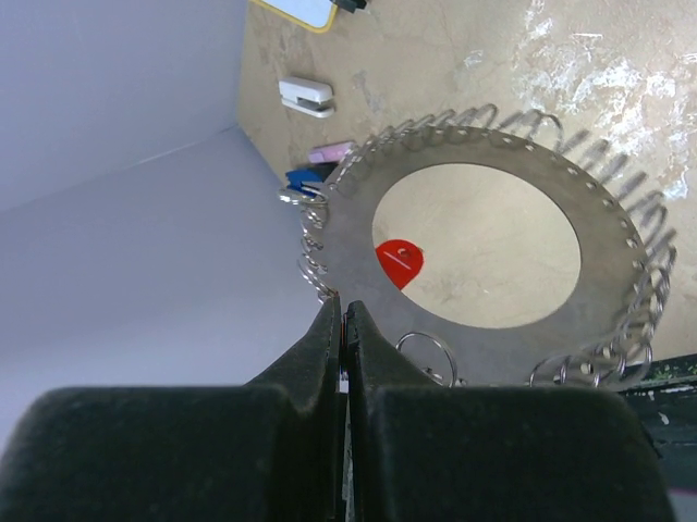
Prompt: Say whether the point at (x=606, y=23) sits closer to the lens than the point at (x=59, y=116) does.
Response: Yes

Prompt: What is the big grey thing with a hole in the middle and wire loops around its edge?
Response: It looks like a flat, oval metal ring with wire coiled through holes along its rim.

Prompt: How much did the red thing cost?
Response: I can't tell its price from the photo.

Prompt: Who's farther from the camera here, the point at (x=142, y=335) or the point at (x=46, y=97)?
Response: The point at (x=142, y=335)

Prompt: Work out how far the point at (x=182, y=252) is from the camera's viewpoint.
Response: 78 cm

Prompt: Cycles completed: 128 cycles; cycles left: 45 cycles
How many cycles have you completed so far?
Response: 128 cycles

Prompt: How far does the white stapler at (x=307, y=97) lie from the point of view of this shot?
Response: 60 cm

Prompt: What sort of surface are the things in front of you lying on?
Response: They are lying on a beige, mottled surface with some shiny patches.

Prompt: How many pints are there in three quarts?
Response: Six pints

